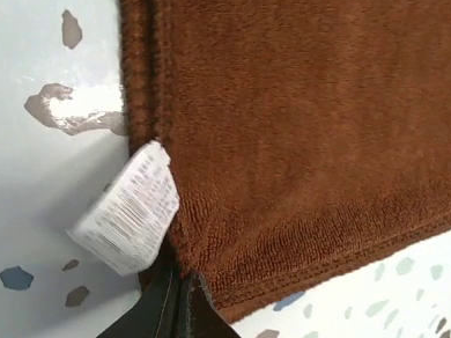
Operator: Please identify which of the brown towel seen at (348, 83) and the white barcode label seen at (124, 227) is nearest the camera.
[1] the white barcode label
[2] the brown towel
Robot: [1]
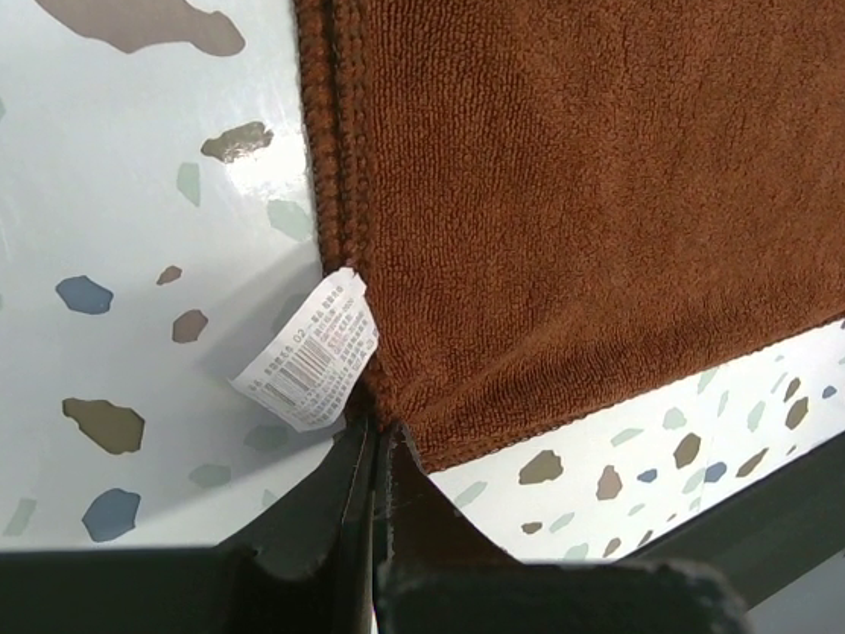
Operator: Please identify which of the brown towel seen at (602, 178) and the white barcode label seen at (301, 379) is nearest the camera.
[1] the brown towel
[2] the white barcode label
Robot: [2]
